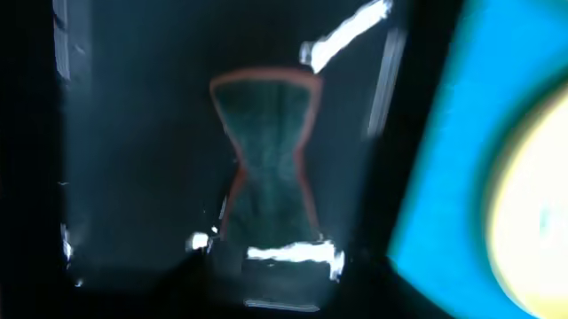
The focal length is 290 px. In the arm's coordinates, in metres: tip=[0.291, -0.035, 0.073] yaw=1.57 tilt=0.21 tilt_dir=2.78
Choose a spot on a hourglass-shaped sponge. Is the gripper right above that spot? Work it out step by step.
Hourglass-shaped sponge: at (267, 151)
Where the gripper would land: (274, 189)
Gap right in the image ≈ -0.003 m
Gap up in the image ≈ 0.022 m
Image right, in the arm's axes = (cos(yaw), sin(yaw)) = (cos(1.57), sin(1.57)) = (0.001, 1.000)
Image up, in the arm's axes = (-sin(yaw), cos(yaw)) = (-1.000, 0.001)
Move = gap right × image right + gap up × image up = -0.003 × (0.001, 1.000) + 0.022 × (-1.000, 0.001) = (-0.022, -0.003) m
Target = tip + move = (0.291, -0.035) + (-0.022, -0.003) = (0.269, -0.038) m
Distance to move = √((-0.022)² + (-0.003)²) = 0.022 m
Lined up (within 0.02 m)? 0.022 ≥ 0.02, so no
